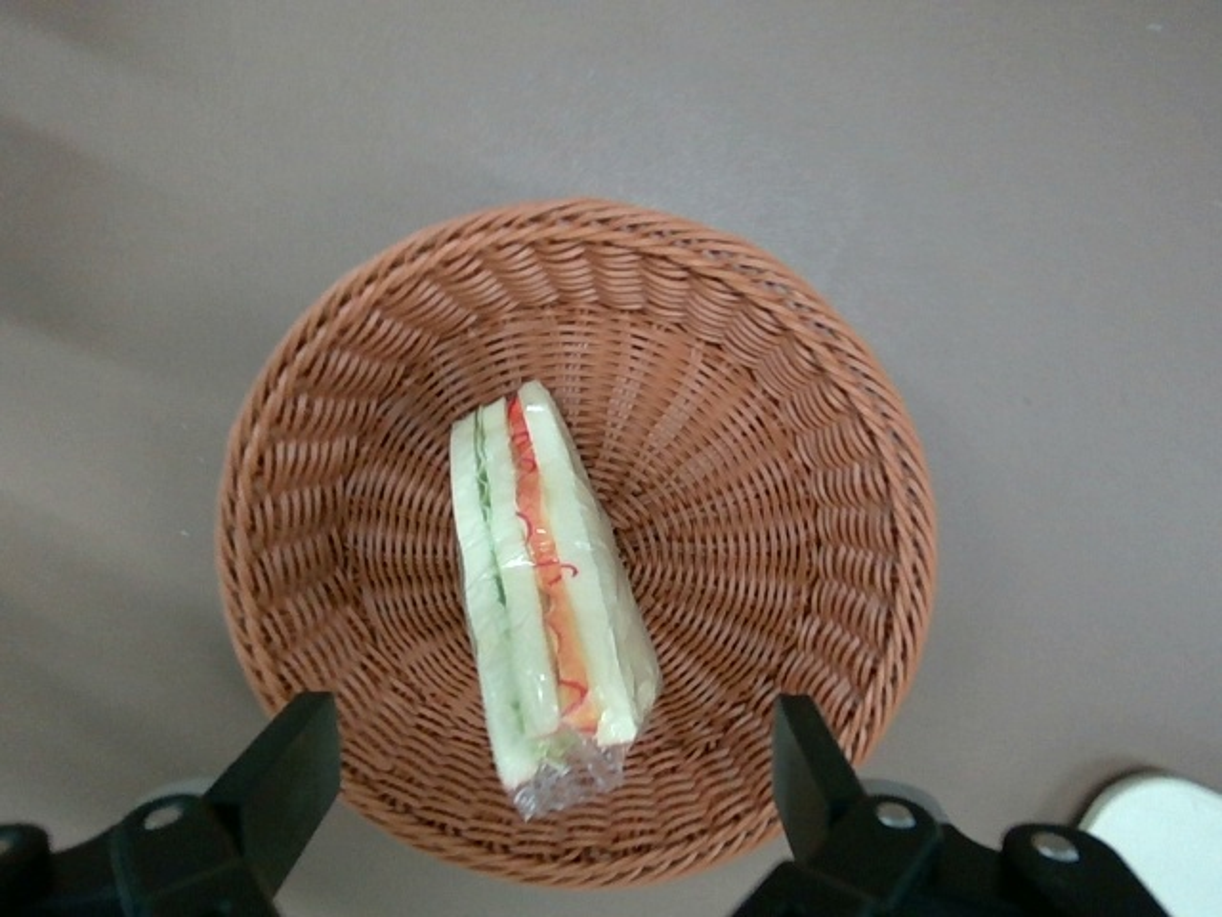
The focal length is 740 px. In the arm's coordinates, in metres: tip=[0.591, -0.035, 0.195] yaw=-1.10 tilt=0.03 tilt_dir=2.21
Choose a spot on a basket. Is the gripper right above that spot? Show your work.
Basket: pixel (745, 434)
Where the gripper would land: (587, 571)
Offset right in the image ≈ 0.066 m
Offset up in the image ≈ 0.037 m
Image right, in the arm's axes = (cos(yaw), sin(yaw)) = (cos(-1.10), sin(-1.10)) = (0.454, -0.891)
Image up, in the arm's axes = (-sin(yaw), cos(yaw)) = (0.891, 0.454)
Move = offset right × image right + offset up × image up = 0.066 × (0.454, -0.891) + 0.037 × (0.891, 0.454) = (0.063, -0.042) m
New position = tip + move = (0.591, -0.035) + (0.063, -0.042) = (0.654, -0.077) m
Length of the move = √(0.063² + (-0.042)²) = 0.076 m
Lined up (within 0.02 m)? 0.076 ≥ 0.02, so no
